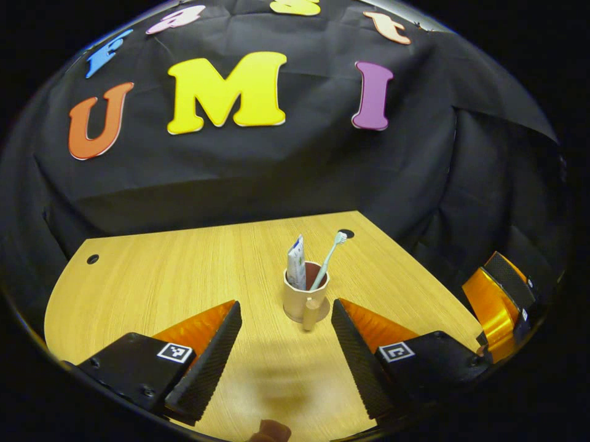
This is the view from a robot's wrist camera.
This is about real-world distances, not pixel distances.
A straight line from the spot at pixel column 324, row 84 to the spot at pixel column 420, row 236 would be 67.9 cm long.
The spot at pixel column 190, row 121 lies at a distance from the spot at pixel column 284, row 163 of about 22.9 cm.
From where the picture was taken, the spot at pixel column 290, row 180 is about 45.0 cm away.
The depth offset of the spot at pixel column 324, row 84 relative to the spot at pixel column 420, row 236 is -33.5 cm.
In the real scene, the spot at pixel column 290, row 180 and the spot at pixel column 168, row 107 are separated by 33.7 cm, point to point.
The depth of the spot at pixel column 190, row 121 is 30.0 cm.
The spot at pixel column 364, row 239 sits 47.8 cm from the camera.
